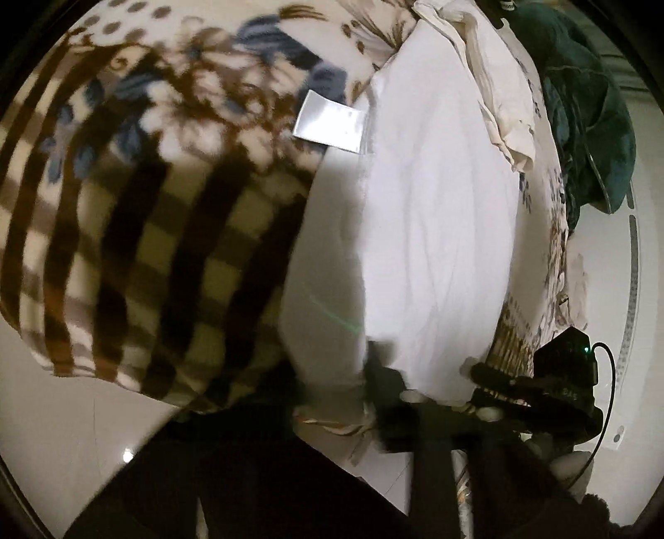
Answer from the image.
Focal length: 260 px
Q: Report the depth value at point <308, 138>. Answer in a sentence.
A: The distance from the camera to point <308, 138> is 10.4 cm.
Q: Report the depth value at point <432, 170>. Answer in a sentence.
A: The distance from the camera to point <432, 170> is 14.9 cm.
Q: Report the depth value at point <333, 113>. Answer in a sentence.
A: The distance from the camera to point <333, 113> is 10.8 cm.
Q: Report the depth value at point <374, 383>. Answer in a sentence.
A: The distance from the camera to point <374, 383> is 8.8 cm.
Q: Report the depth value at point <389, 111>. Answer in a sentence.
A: The distance from the camera to point <389, 111> is 12.4 cm.
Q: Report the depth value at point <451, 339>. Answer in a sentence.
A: The distance from the camera to point <451, 339> is 19.2 cm.
